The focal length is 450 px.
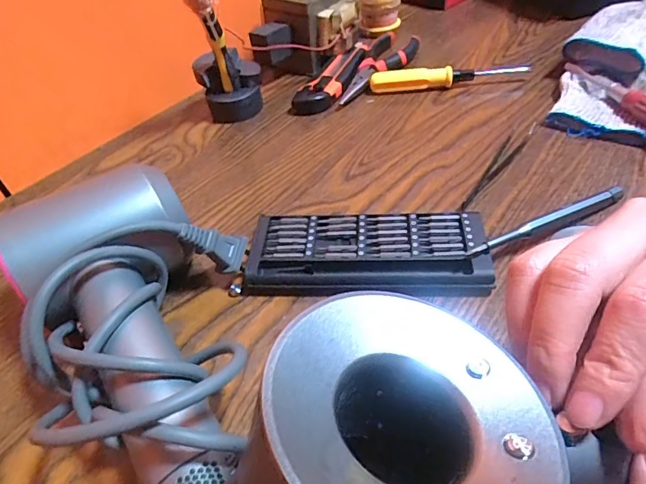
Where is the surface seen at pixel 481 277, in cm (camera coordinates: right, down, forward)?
(9.7, 2.2, 27.5)

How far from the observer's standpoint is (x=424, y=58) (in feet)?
1.75

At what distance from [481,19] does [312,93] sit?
0.29 m

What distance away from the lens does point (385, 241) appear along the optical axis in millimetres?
303

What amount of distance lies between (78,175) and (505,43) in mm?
484

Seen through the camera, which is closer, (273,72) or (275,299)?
(275,299)

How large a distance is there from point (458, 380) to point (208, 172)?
32.4cm

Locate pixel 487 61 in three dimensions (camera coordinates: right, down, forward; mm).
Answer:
(184, -202, 502)

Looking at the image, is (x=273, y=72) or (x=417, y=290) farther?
(x=273, y=72)

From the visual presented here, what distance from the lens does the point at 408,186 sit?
362 millimetres

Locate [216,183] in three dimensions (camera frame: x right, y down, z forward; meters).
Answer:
(-0.092, -0.051, 0.390)

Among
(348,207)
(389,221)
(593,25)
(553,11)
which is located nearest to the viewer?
(389,221)

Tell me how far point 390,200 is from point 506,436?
252mm

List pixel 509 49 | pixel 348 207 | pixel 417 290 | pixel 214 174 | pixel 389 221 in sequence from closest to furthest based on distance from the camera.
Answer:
1. pixel 417 290
2. pixel 389 221
3. pixel 348 207
4. pixel 214 174
5. pixel 509 49

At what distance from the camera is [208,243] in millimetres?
279

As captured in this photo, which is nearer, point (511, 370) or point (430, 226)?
point (511, 370)

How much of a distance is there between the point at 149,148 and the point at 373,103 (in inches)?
8.97

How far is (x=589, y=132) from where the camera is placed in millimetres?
379

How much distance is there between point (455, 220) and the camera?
0.31m

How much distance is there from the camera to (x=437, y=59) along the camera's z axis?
53.2 cm

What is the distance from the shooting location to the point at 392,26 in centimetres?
57.3

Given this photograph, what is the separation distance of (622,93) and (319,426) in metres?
0.42

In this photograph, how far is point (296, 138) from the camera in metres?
0.43
